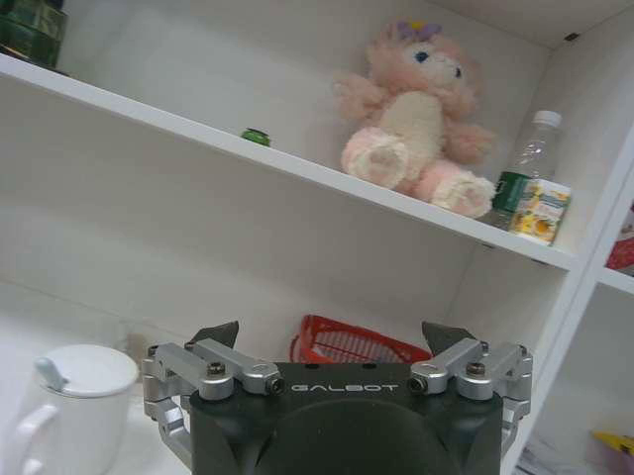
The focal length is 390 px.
Along the camera's viewing axis, the surface at (234,161) is 25.5 in out.
Straight-line distance, the red basket at pixel (346,347) to the white lidded cup at pixel (70,395): 17.9 in.
The range from the camera to the surface at (471,212) is 18.7 in.
Relative to the camera, the surface at (163,107) sits at a depth of 24.9 in.
For the surface at (587,28) versus the white lidded cup at pixel (70,395), the deeper object is the surface at (587,28).
The scene depth at the red basket at pixel (346,347) is 27.1 in.
Comparing the surface at (150,457) with the surface at (549,290), the object at greater depth is the surface at (549,290).
The real-world distance between the surface at (150,457) and the surface at (471,212) is approximately 17.9 in.
